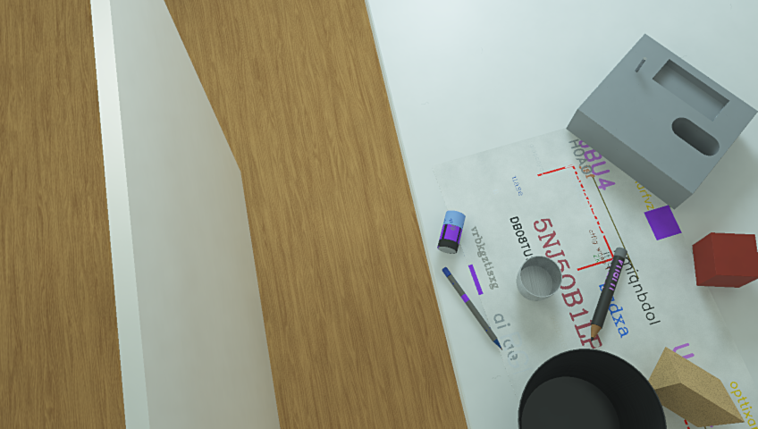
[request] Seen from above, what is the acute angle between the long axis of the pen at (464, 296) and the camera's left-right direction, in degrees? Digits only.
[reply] 56
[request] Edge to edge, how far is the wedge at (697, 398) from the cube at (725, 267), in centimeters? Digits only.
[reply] 9
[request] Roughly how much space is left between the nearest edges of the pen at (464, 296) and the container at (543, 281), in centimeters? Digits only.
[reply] 6
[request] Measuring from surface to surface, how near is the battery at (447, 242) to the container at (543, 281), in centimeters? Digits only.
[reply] 8
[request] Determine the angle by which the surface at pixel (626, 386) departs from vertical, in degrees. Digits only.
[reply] 13
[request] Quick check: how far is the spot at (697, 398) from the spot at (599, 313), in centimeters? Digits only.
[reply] 15
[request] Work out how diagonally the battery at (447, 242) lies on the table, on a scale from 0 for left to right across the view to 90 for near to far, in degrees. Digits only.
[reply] 75
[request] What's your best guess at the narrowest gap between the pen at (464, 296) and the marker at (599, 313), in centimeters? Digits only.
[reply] 11
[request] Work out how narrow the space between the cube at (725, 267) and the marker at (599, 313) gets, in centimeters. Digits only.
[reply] 9
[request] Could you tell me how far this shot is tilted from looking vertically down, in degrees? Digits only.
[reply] 20
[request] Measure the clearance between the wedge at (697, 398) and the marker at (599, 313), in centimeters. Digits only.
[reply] 8
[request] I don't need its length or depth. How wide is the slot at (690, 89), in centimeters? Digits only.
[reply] 4
